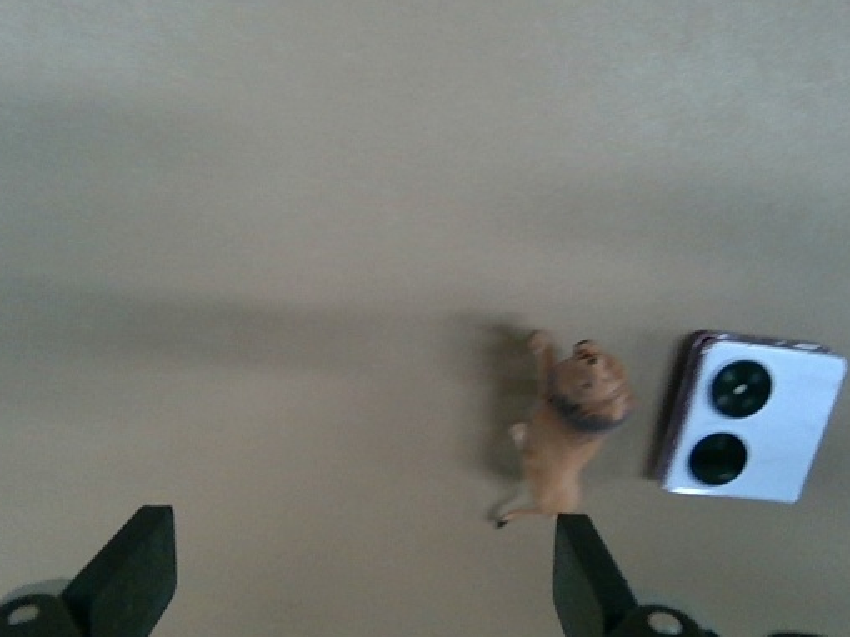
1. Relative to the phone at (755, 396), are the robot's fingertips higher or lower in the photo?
lower
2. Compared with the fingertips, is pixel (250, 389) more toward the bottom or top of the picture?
top
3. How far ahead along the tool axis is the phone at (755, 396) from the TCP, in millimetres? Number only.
150
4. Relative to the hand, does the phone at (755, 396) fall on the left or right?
right
